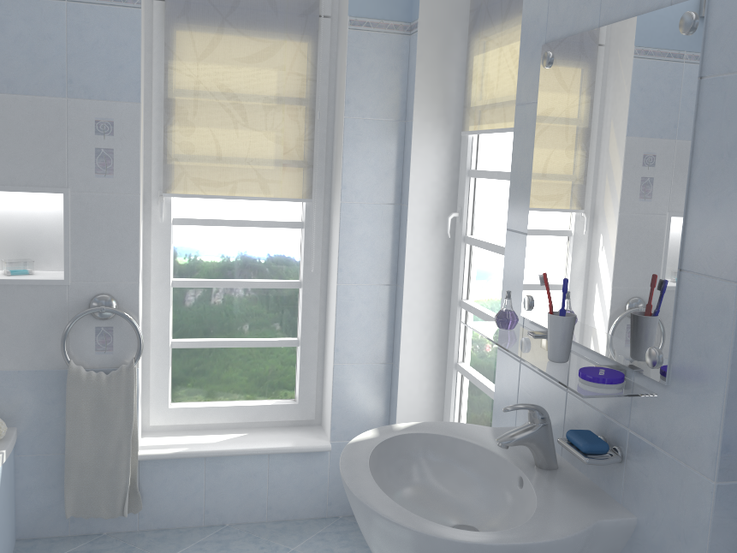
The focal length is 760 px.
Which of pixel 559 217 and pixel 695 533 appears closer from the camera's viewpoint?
pixel 695 533

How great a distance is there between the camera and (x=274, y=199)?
314 cm

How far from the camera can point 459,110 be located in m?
2.98

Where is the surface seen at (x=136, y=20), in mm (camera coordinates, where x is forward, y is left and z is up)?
(2755, 836, 922)

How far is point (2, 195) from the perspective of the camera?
2.92m

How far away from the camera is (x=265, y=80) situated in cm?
306

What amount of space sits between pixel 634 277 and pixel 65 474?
2.31m

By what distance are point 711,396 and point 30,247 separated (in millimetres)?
2567

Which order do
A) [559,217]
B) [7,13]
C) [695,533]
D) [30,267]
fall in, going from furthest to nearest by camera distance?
1. [30,267]
2. [7,13]
3. [559,217]
4. [695,533]

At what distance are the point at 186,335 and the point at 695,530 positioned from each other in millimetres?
2310

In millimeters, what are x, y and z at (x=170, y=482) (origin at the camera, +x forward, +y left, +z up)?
(3048, 785, -818)

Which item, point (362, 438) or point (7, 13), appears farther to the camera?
point (7, 13)

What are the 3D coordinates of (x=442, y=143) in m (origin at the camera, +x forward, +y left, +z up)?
(2.99, -0.29, 0.53)

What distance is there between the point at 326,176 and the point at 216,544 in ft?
5.03

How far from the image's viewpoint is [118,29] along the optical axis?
108 inches

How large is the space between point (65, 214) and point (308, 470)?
1.39 m

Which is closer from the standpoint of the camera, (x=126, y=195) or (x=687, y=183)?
(x=687, y=183)

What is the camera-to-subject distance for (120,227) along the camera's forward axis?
285 centimetres

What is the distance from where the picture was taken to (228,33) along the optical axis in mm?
2994

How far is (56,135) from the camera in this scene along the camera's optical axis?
2.75 m

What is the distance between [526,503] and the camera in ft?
5.32

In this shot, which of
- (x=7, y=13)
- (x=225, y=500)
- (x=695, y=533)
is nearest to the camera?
(x=695, y=533)

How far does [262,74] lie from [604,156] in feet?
6.00
